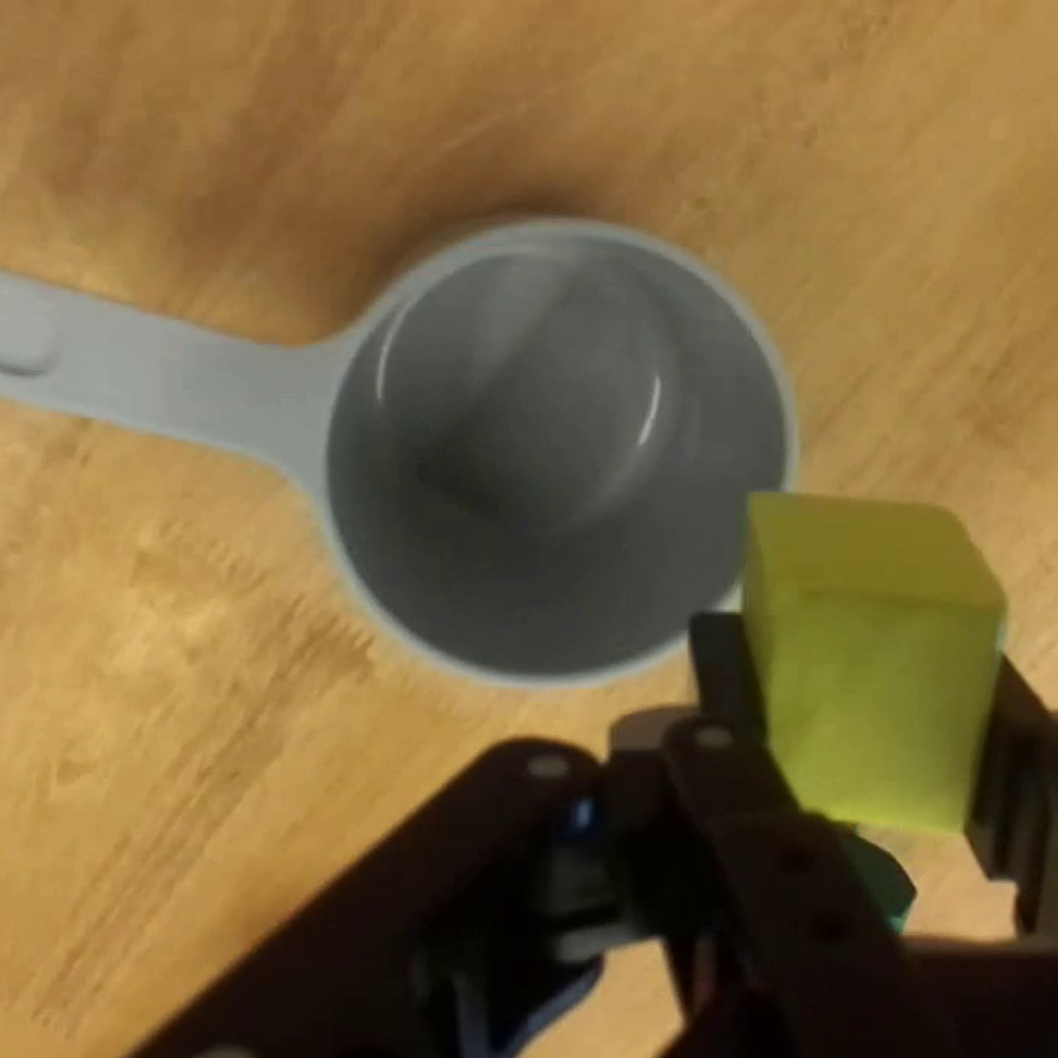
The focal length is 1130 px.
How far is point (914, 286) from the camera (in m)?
0.263
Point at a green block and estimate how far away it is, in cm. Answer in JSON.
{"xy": [875, 609], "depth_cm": 13.6}
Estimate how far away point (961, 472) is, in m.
0.286
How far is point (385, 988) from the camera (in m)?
0.088
